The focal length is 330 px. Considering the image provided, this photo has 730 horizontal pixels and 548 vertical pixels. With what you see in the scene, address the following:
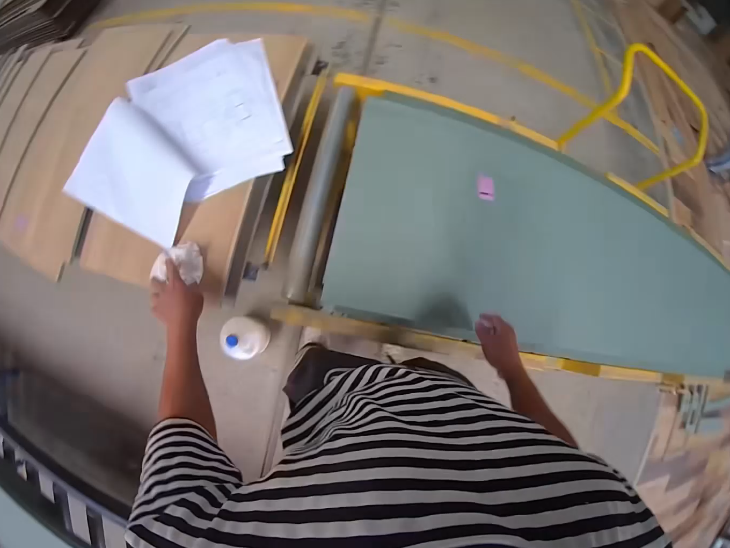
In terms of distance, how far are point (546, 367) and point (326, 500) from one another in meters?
0.832

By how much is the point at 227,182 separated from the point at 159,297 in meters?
0.296

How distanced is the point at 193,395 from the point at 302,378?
245 millimetres

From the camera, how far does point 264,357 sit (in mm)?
1273

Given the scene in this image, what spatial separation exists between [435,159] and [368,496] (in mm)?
706

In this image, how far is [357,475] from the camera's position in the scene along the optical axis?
0.189 meters

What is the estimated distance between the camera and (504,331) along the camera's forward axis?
0.556 meters

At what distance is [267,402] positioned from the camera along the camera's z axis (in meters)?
1.300

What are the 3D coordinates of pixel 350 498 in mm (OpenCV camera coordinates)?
(-6, 136, 167)

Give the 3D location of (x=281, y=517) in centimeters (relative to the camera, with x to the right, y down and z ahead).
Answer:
(-4.8, 15.2, 16.0)

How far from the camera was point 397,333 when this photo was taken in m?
0.732

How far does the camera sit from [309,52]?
2.533 ft

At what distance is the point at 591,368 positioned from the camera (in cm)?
82.9

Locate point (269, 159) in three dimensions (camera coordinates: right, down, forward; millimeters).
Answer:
(-208, -253, 675)

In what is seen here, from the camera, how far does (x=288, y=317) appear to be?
0.717 meters

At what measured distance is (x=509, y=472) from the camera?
0.178m

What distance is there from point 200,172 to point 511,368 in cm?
73.0

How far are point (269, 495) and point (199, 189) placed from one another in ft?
2.095
